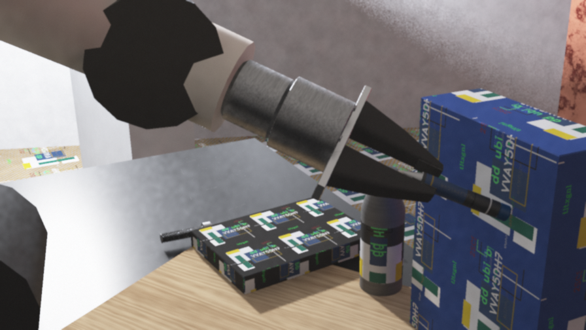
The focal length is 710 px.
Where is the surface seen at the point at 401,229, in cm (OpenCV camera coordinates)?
(10.9, 6.5, 71.0)

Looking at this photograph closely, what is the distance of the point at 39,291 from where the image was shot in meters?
0.418

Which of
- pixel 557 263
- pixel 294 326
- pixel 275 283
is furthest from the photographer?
pixel 275 283

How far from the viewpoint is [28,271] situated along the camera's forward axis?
409 millimetres

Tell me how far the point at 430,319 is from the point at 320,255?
16.7cm

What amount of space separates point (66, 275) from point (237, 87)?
39.9 centimetres

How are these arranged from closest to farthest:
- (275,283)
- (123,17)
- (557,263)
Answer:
(123,17) < (557,263) < (275,283)

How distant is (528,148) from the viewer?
49.0 centimetres

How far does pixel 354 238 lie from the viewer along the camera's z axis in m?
0.806

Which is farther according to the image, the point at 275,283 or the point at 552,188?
the point at 275,283

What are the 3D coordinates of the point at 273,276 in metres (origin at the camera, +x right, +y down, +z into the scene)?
(-0.020, 0.118, 0.749)

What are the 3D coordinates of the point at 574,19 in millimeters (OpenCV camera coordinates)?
(889, -457, 2230)

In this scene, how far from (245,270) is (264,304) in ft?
0.144

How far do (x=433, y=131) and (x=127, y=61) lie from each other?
26.2cm

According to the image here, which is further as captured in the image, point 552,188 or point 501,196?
point 501,196

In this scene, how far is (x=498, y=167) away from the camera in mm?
524

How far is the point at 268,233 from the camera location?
0.820m

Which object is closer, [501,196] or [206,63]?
[206,63]

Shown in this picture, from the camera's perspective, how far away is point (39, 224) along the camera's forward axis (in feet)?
1.574

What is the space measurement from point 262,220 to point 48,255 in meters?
0.254

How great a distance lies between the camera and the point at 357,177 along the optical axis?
0.486 metres

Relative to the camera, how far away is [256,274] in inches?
28.96

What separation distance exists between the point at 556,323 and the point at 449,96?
202 mm
